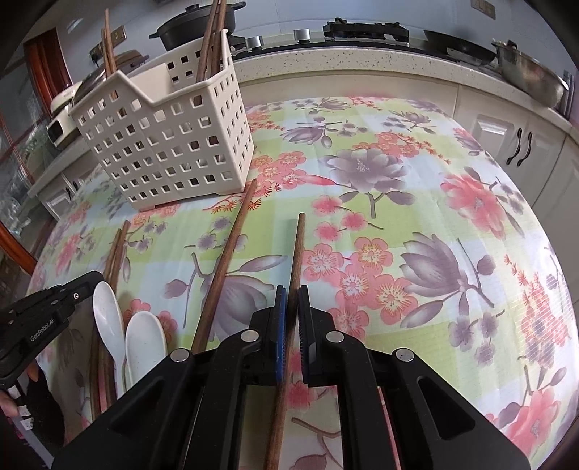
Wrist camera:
### I'm trying to tell which is farther from the camera, the kitchen counter at <362, 61> or the single chopstick at <295, 274>.
I think the kitchen counter.

### Which has more distance from the camera: the spot at pixel <200, 153> or the spot at pixel <302, 286>?
It's the spot at pixel <200, 153>.

### Of the two, the spot at pixel <203, 212> and the spot at pixel <238, 267>, which is closest to the camera?
The spot at pixel <238, 267> is closer.

### Give the depth of the spot at pixel <422, 152> relative to the camera.
It's 20.6 centimetres away.

